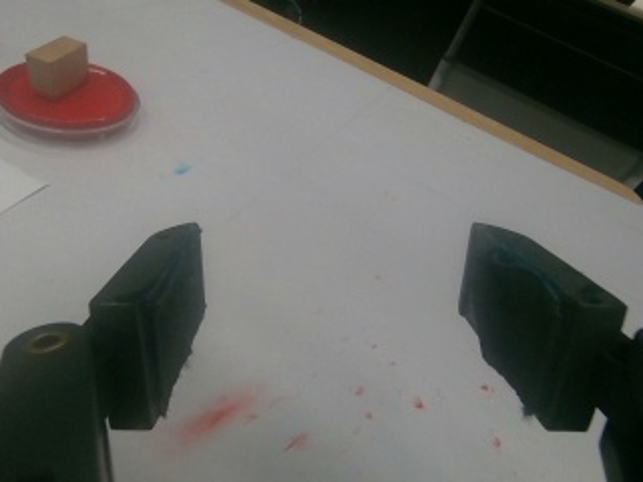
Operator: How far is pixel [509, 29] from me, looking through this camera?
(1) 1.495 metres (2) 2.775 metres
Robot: (1) 1.495 metres
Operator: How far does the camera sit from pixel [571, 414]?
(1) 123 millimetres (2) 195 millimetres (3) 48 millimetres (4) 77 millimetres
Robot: (4) 77 millimetres
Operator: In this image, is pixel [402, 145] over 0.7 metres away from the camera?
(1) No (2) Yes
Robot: (1) No
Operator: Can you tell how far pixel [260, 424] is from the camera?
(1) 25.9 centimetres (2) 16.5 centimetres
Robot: (2) 16.5 centimetres
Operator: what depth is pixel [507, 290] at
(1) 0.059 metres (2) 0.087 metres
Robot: (2) 0.087 metres
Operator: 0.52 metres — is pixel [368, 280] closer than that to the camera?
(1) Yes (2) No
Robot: (1) Yes
